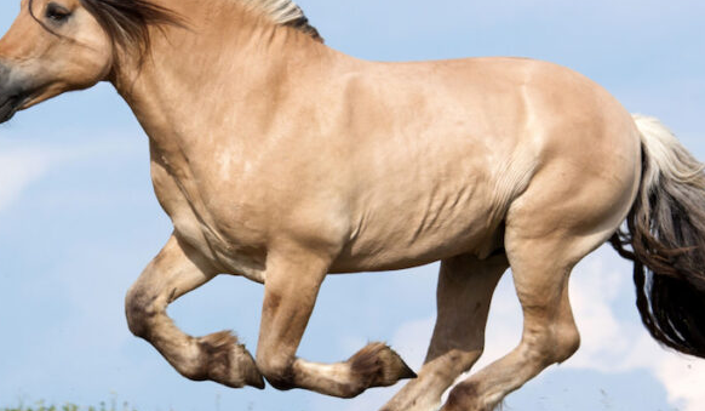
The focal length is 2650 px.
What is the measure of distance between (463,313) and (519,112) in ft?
4.46

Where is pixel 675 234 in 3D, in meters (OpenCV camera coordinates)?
(1.74, 0.16, 14.39)

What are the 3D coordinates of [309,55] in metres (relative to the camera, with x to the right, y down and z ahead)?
(-0.20, -0.69, 12.21)

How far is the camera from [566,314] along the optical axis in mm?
13280

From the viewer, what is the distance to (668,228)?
14286mm

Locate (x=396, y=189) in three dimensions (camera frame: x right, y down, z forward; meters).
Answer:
(0.20, -0.07, 12.06)

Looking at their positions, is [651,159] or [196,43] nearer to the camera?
[196,43]

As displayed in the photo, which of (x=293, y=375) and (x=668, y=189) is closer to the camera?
(x=293, y=375)

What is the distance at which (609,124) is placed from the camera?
1335 centimetres

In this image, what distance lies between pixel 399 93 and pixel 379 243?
0.70 m

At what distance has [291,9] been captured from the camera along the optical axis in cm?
1233

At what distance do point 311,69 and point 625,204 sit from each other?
2.29m

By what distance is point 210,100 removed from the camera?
11.9 metres

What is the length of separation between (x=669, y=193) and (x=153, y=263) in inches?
118

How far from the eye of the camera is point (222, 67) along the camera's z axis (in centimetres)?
1190

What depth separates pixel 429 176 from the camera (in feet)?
40.0

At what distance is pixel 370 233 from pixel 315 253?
442 mm

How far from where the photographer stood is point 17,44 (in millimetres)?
11812

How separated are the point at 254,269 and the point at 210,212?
0.42 m

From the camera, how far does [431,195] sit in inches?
482

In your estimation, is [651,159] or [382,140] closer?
[382,140]
